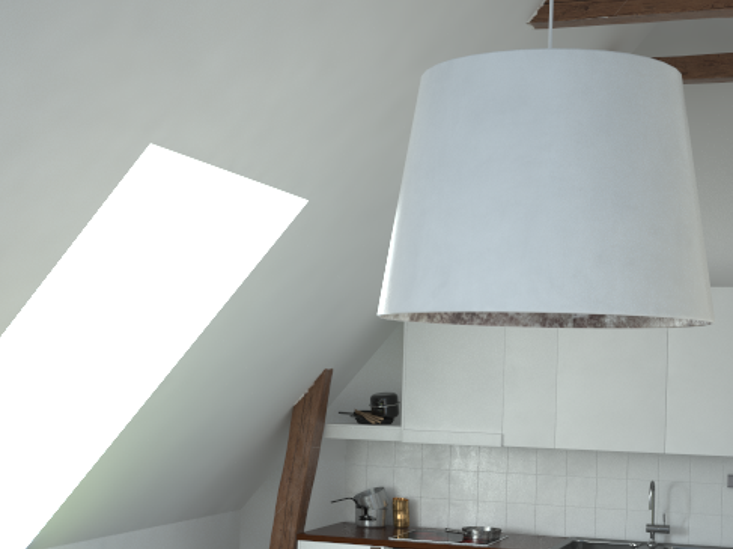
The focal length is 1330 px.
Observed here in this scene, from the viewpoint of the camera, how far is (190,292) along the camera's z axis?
599 centimetres

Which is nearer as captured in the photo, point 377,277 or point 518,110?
point 518,110

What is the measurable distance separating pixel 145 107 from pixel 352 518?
4.48 meters

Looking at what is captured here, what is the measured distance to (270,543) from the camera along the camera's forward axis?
7.75 metres

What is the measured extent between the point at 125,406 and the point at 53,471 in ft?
1.60

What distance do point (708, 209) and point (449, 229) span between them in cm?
543

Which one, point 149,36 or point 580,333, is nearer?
point 149,36

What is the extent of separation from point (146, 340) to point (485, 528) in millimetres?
2683

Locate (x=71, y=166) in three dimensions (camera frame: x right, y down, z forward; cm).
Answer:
(-93, -34, 422)

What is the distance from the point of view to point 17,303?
455 cm

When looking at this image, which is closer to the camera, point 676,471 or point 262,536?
point 676,471

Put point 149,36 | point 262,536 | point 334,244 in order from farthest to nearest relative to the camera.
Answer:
point 262,536, point 334,244, point 149,36

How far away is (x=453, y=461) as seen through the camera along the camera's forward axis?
8059 mm

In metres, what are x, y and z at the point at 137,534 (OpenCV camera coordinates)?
(-1.26, 1.43, 7.22)

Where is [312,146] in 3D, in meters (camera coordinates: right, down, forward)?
(-0.22, -0.52, 5.48)

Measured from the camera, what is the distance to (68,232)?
14.7 feet

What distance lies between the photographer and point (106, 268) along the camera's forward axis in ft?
20.2

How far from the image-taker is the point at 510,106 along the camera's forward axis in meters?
2.58

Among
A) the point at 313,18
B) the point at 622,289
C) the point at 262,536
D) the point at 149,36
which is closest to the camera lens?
the point at 622,289

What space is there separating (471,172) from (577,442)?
5008mm

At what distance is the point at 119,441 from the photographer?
20.1 feet

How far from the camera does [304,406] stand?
775 centimetres

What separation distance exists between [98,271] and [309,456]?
6.91 ft
